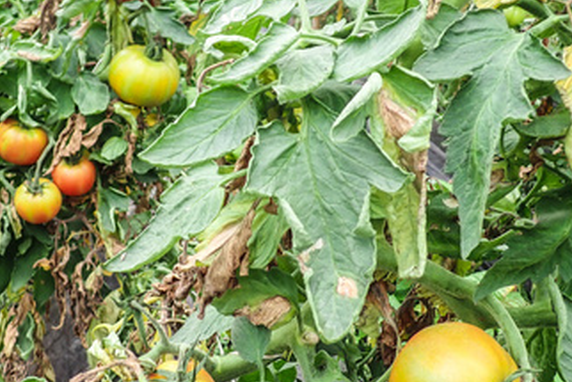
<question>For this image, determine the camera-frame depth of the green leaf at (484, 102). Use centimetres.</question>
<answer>49.5 cm.</answer>
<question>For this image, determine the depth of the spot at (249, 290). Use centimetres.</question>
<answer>57.1 cm.</answer>
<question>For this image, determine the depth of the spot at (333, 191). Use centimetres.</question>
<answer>48.2 cm.</answer>
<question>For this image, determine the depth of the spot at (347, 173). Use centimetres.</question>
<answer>48.1 cm.</answer>
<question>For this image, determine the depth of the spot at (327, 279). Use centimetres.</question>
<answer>46.6 cm.</answer>
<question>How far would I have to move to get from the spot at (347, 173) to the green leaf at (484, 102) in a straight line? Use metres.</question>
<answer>0.085 m.</answer>
